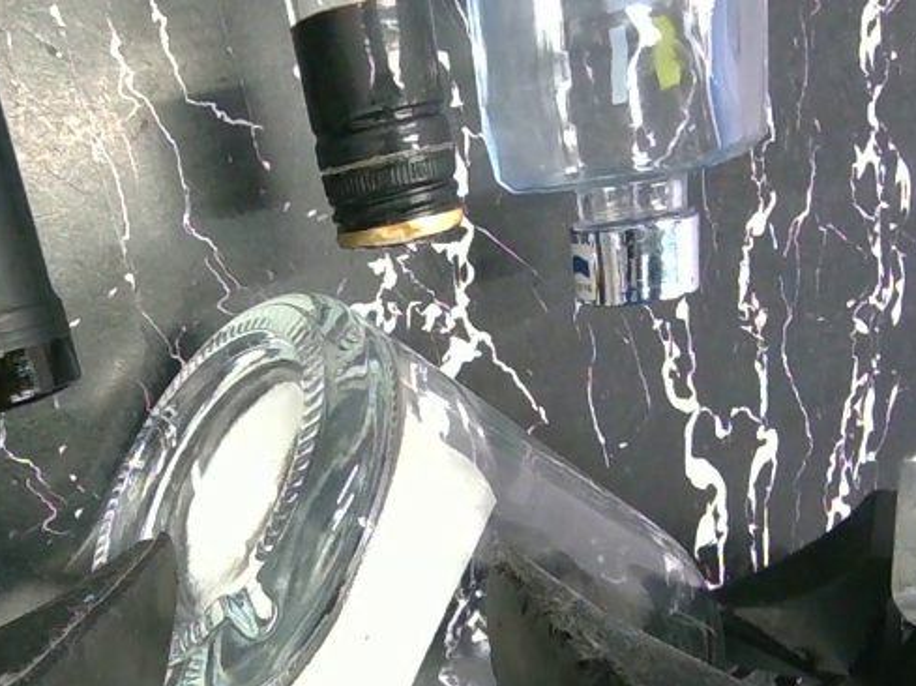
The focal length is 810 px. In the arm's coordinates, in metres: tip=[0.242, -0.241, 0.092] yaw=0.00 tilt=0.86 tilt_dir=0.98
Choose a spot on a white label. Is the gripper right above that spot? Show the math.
White label: at (354, 683)
Going straight down, the gripper lands at: (324, 554)
Gap right in the picture ≈ 0.000 m
Gap up in the picture ≈ -0.022 m
Picture right, in the arm's axes = (cos(yaw), sin(yaw)) = (cos(0.00), sin(0.00)) = (1.000, 0.000)
Picture up, in the arm's axes = (-sin(yaw), cos(yaw)) = (0.000, 1.000)
Move = gap right × picture right + gap up × picture up = 0.000 × (1.000, 0.000) + (-0.022) × (0.000, 1.000) = (0.000, -0.022) m
New position = tip + move = (0.242, -0.241) + (0.000, -0.022) = (0.242, -0.263) m
Distance to move = √(0.000² + (-0.022)²) = 0.022 m
Lined up (within 0.02 m)? 0.022 ≥ 0.02, so no
